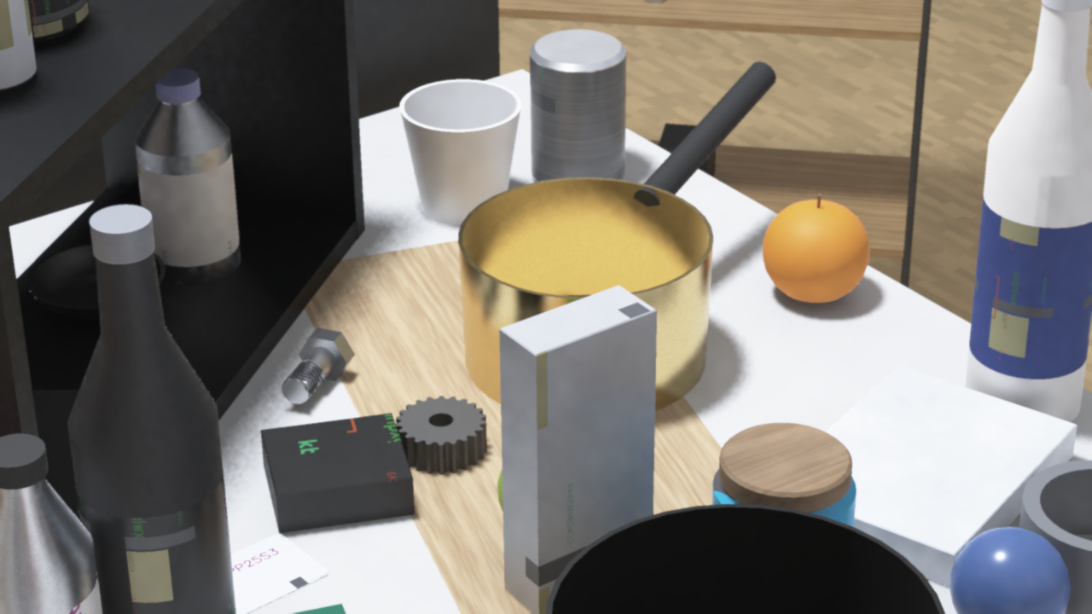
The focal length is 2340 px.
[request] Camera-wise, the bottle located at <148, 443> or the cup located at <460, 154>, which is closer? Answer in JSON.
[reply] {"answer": "bottle"}
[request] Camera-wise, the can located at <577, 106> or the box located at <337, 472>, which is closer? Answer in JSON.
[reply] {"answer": "box"}
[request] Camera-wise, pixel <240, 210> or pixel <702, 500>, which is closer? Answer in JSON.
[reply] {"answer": "pixel <702, 500>"}
